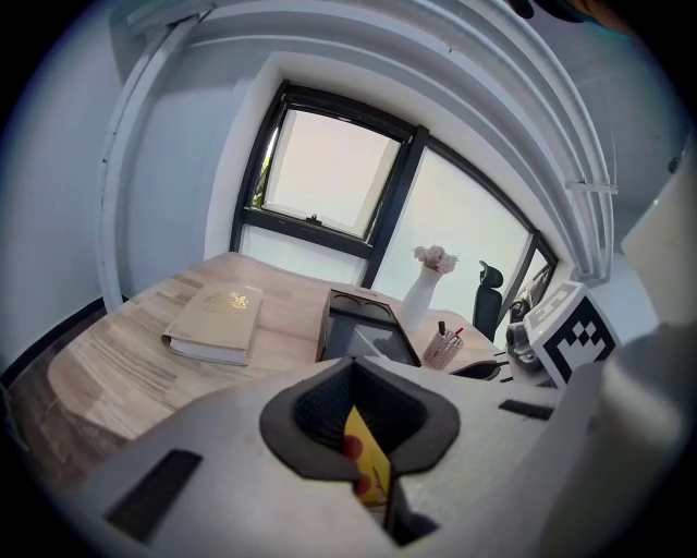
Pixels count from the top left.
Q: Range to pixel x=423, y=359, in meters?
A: about 0.436 meters
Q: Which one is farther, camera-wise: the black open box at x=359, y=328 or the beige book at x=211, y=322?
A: the black open box
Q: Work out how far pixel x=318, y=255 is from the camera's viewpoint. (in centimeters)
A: about 106.3 centimeters
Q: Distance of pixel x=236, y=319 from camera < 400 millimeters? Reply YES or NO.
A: YES
